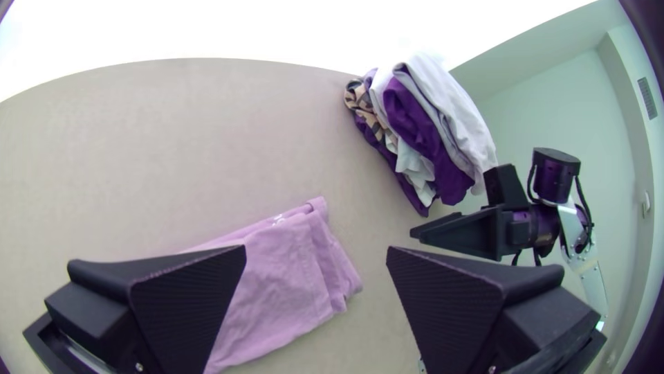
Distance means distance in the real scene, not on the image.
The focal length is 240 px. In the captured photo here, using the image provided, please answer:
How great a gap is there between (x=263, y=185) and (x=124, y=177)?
0.178 meters

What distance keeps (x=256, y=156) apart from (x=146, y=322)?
0.926 feet

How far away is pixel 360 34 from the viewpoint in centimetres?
46.5

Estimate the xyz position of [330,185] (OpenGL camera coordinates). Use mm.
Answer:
(23, 10, -370)

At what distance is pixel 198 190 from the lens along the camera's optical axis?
0.255m

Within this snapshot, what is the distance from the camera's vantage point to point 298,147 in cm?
35.5

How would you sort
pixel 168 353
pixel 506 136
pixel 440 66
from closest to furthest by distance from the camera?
pixel 168 353 < pixel 440 66 < pixel 506 136

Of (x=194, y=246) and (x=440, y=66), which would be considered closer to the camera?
(x=194, y=246)

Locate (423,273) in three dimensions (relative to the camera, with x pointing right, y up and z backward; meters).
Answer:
(0.039, -0.030, -0.076)

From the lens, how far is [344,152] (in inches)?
16.04

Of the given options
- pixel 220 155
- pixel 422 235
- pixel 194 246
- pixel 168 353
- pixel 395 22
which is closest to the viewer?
pixel 168 353

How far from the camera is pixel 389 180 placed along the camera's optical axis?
46.2 centimetres

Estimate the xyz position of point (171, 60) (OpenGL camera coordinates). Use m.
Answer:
(-0.210, 0.191, -0.264)

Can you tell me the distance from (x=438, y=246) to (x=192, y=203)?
26.5 cm

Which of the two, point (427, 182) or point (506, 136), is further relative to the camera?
point (506, 136)

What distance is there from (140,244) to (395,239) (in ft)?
1.339

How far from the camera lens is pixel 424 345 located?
70mm

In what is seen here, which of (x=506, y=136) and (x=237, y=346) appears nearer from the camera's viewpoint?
(x=237, y=346)

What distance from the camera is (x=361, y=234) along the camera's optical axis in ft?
1.253

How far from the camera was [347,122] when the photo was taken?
434 mm

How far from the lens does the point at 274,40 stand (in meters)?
0.390

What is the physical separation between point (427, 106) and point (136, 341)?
1.352 ft

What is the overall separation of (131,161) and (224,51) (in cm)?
22.9
